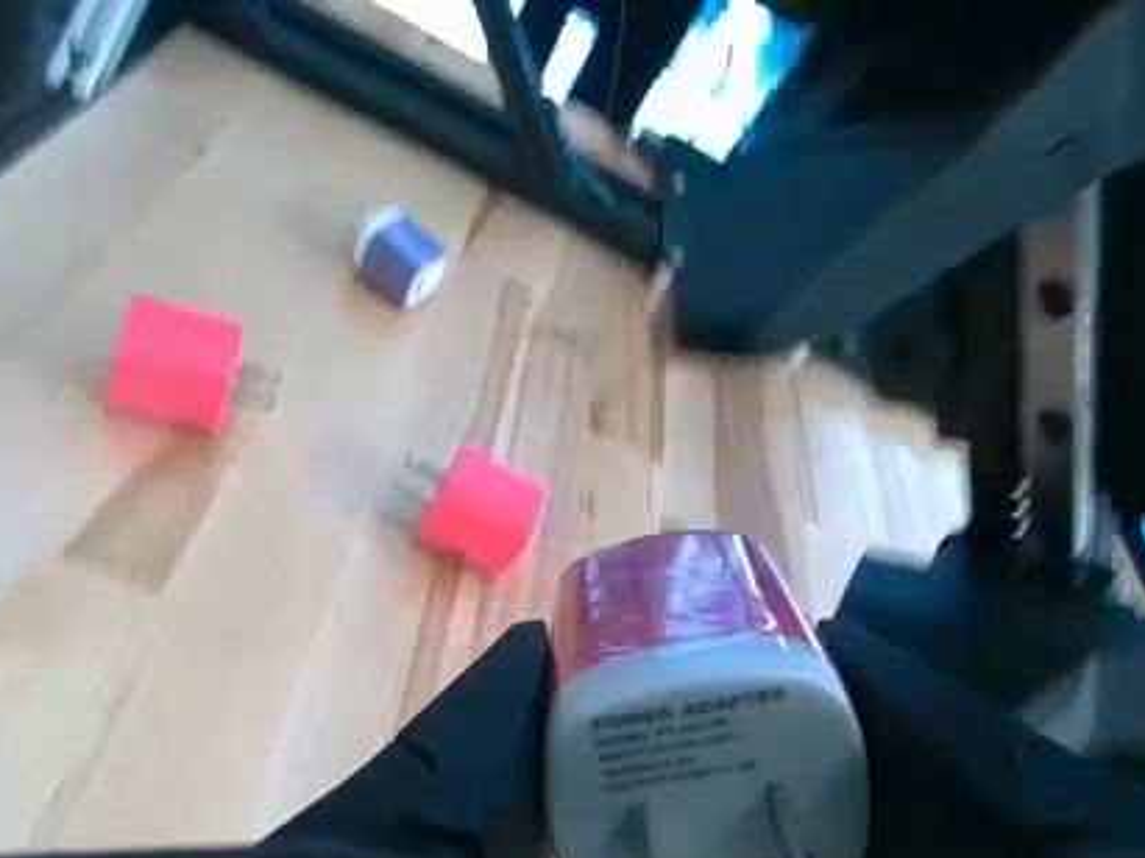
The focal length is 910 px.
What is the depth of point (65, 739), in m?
0.25
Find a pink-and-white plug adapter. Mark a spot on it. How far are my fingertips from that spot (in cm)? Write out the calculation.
Where the fingertips would meet: pixel (706, 653), depth ≈ 10.9 cm
Pink-and-white plug adapter: pixel (706, 795), depth ≈ 8.2 cm
Forward = object depth − fingertip depth = 8.2 − 10.9 = -2.7 cm
Right of the fingertips ≈ -0.3 cm
Down from the fingertips ≈ 0.8 cm
Total distance = √(forward² + right² + down²) = √((-2.7)² + (-0.3)² + 0.8²) = 2.8 cm
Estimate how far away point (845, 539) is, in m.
0.51
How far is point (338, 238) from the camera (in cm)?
45.7
